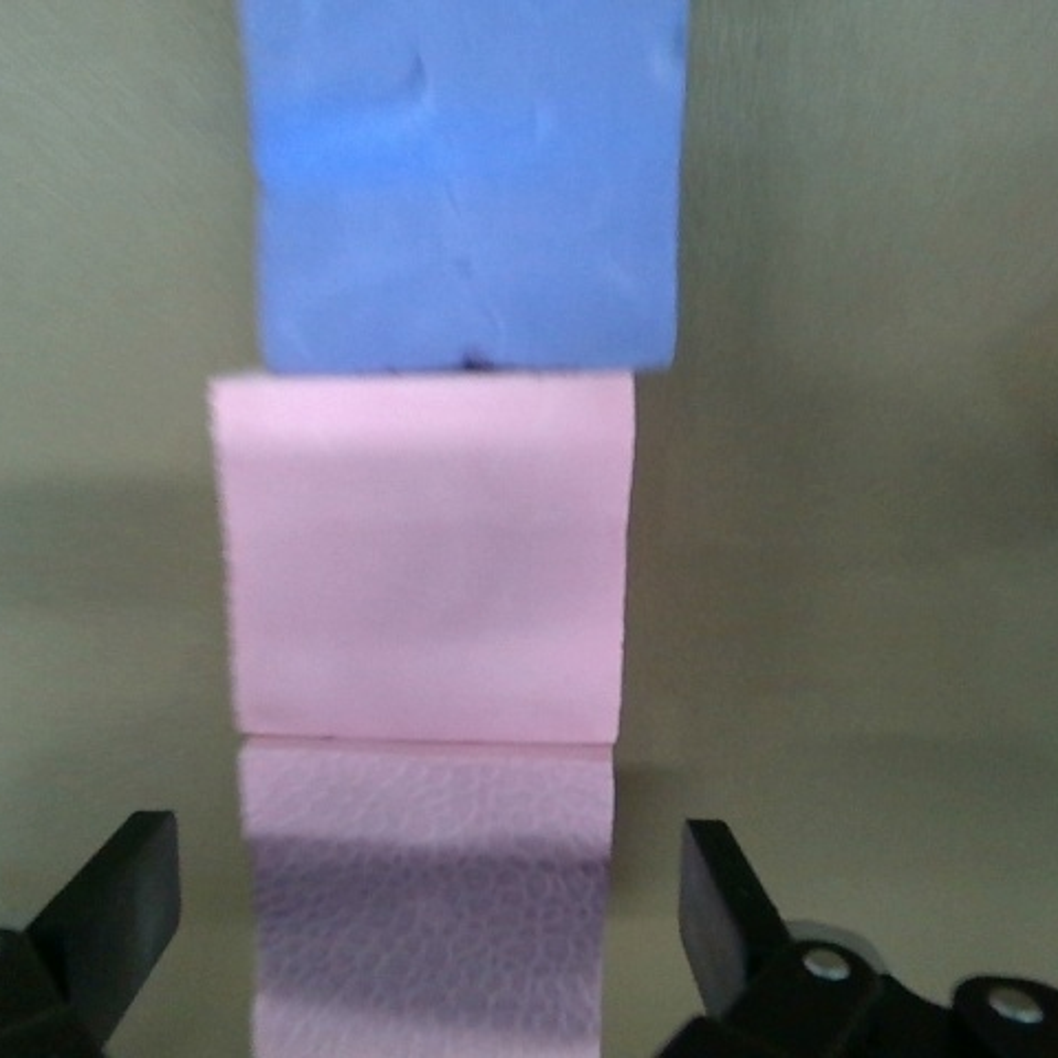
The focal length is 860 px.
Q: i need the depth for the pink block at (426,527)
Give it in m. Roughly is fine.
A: about 0.13 m
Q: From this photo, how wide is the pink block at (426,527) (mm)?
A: about 64 mm
